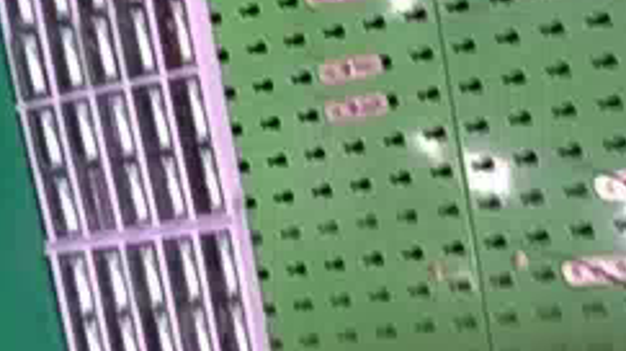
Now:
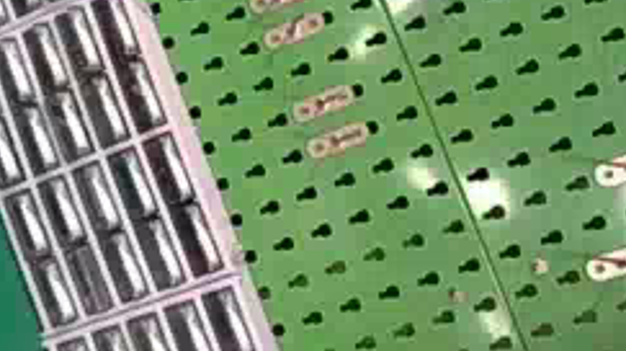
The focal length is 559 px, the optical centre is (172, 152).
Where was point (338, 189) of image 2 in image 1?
[347, 154]
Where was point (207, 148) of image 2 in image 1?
[228, 93]
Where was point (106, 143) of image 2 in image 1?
[134, 73]
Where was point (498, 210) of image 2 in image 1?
[494, 201]
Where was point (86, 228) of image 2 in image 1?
[101, 153]
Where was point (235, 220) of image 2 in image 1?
[242, 167]
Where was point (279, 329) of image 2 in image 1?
[264, 273]
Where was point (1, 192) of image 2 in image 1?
[25, 103]
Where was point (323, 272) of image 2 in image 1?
[315, 229]
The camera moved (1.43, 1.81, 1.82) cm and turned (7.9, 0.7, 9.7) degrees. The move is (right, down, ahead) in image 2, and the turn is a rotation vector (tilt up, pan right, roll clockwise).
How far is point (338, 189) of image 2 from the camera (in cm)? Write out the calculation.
In image 1: (347, 154)
Lens distortion: small
Without the rotation = (347, 154) rotated by (-7.9, -0.7, -9.7) degrees = (345, 202)
Shift in y = 202 - 189 = 13 px
Pixels from centre = 202 - 152 = 50 px
Depth = (focal length × move down - pixels from centre × move ahead) / shift = (559 × 1.81 - 50 × 1.82) / 13 = (1011.79 - 91) / 13 = 920.79 / 13 = 70.8 cm
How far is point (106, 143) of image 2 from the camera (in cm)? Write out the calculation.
In image 1: (134, 73)
Lens distortion: small
Without the rotation = (134, 73) rotated by (-7.9, -0.7, -9.7) degrees = (121, 158)
Shift in x = 121 - 106 = 15 px
Pixels from centre = 121 - 172 = -51 px
Depth = (focal length × move right - pixels from centre × move ahead) / shift = (559 × 1.43 - (-51) × 1.82) / 15 = (799.37 - (-92.82)) / 15 = 892.19 / 15 = 59.5 cm
